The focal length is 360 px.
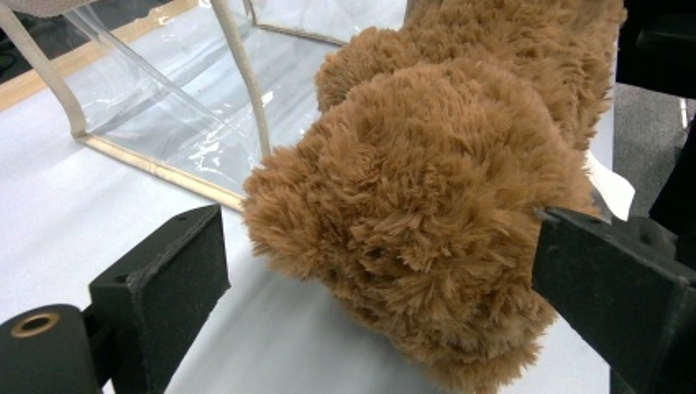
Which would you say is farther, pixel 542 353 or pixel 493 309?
pixel 542 353

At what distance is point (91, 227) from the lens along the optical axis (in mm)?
242

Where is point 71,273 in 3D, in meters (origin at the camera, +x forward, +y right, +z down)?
(0.220, -0.172, 0.048)

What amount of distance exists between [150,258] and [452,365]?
12.2cm

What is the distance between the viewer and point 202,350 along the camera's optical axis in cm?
19.1

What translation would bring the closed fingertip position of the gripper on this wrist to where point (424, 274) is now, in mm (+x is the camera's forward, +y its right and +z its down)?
(3, 14, 19)

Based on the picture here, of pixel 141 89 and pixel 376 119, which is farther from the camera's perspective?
pixel 141 89

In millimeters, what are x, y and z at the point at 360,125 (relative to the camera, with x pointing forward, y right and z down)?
(136, 5, -27)

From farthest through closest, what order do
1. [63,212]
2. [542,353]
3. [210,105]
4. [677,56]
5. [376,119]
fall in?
1. [677,56]
2. [210,105]
3. [63,212]
4. [542,353]
5. [376,119]

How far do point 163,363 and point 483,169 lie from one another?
95 mm

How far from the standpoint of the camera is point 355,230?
0.12 m

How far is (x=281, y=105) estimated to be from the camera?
0.33 metres

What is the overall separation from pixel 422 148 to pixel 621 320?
0.230ft

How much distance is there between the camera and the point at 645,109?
1.40 meters

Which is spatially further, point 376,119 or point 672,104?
point 672,104

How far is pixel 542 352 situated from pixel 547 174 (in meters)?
0.14

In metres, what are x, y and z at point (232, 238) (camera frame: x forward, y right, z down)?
(0.236, -0.076, 0.028)

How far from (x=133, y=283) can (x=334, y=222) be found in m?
0.08

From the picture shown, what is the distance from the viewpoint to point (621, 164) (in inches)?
47.30

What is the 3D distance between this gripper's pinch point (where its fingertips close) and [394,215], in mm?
6

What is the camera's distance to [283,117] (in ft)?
1.04

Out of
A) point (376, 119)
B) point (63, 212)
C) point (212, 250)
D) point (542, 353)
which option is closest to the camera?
point (212, 250)

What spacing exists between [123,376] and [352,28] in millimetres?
432

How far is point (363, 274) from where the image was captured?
12.7cm

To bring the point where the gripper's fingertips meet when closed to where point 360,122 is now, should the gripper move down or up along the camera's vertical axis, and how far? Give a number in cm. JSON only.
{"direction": "up", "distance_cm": 3.5}

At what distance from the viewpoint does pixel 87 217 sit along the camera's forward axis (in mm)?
247

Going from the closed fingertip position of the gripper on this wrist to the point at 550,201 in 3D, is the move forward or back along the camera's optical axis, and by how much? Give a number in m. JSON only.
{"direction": "back", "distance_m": 0.020}
